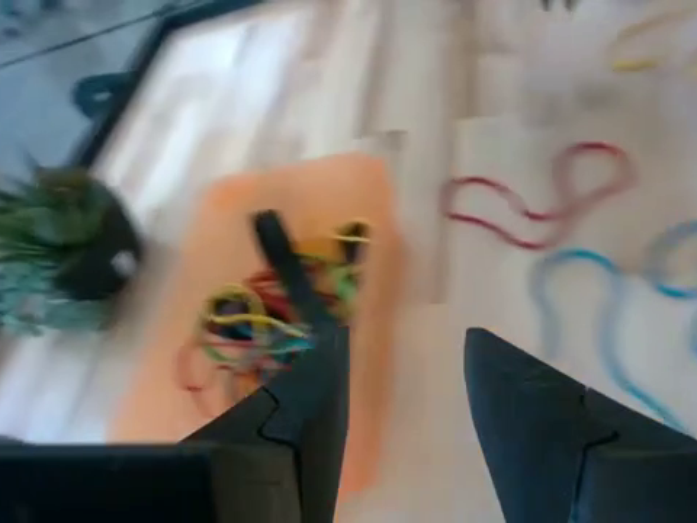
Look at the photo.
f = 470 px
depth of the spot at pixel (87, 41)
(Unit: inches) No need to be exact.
Around 122 inches.
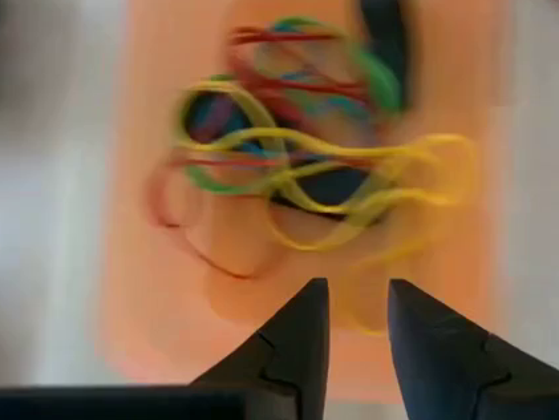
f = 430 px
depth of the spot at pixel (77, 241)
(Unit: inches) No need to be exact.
Around 9 inches.
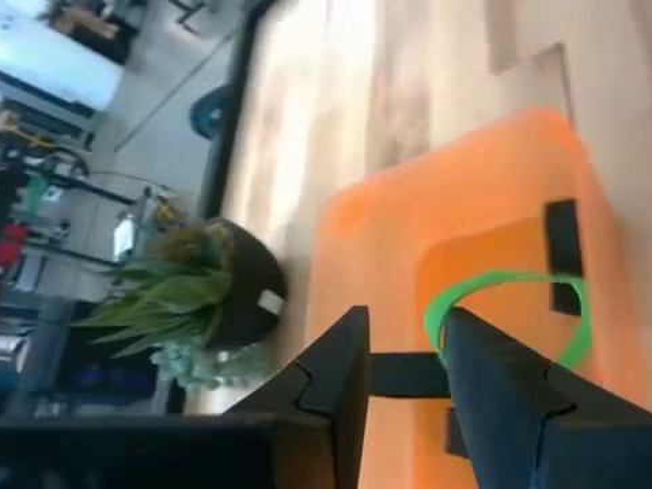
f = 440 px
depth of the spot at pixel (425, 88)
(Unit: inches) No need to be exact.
Around 12 inches.
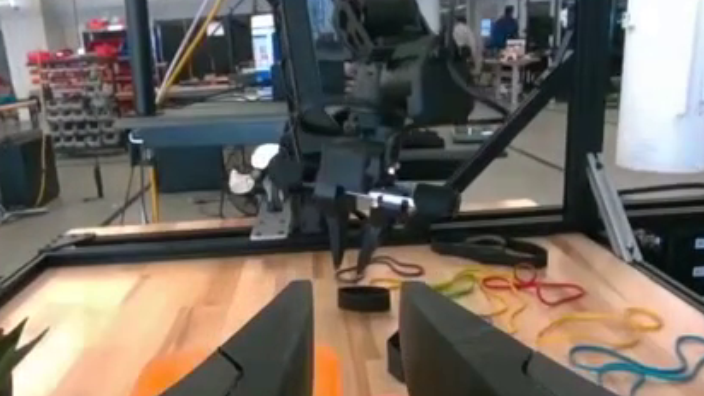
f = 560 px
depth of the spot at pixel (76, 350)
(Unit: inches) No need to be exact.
Around 20 inches.
